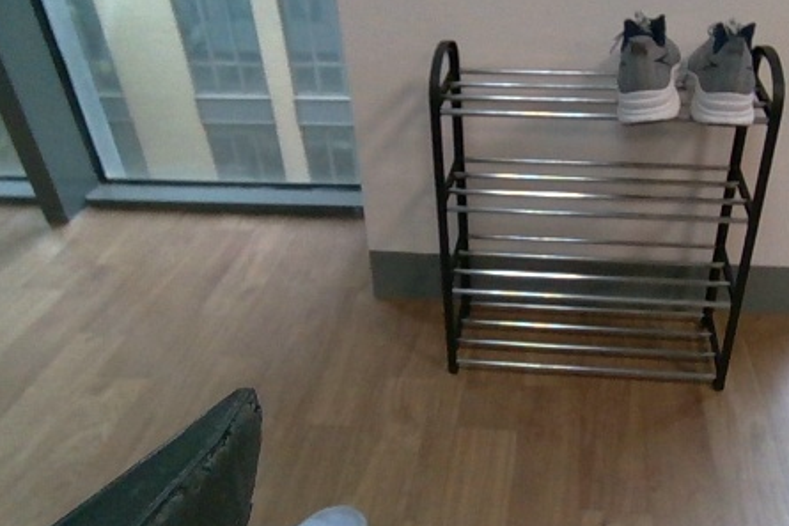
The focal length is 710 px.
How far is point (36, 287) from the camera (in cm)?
141.9
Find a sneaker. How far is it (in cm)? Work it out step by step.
Position in the image: (651, 57)
Edge pixels: (648, 20), (648, 121)
Size in the image = 121 - 20 = 101 px
True size ≈ 13.7 cm
Distance = focal length * true size / size in the image = 710 * 13.7 / 101 = 96.3 cm
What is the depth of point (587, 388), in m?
1.163
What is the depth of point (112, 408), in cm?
114.3
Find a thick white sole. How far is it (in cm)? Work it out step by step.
Position in the image: (660, 105)
Edge pixels: (619, 98), (677, 92)
Size in the image = sqrt((677 - 619)^2 + (98 - 92)^2) = 58 px
True size ≈ 8.3 cm
Distance = focal length * true size / size in the image = 710 * 8.3 / 58 = 101.6 cm
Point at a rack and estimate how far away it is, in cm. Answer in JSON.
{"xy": [525, 317], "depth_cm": 133.1}
